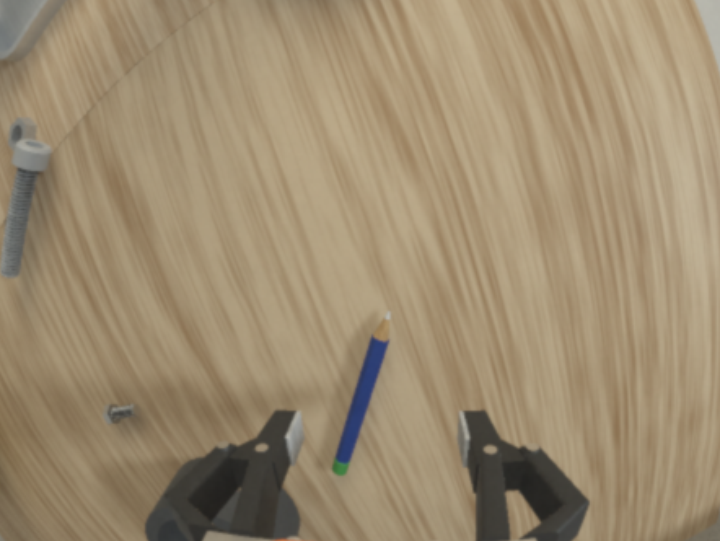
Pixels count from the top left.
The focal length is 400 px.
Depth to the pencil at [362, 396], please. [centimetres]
19.3 cm
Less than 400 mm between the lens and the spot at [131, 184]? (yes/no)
yes
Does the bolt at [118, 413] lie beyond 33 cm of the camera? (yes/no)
no
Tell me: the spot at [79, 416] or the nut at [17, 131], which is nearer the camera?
the nut at [17, 131]
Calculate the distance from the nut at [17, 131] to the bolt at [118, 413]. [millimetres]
193 mm
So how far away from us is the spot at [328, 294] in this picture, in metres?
0.192 m
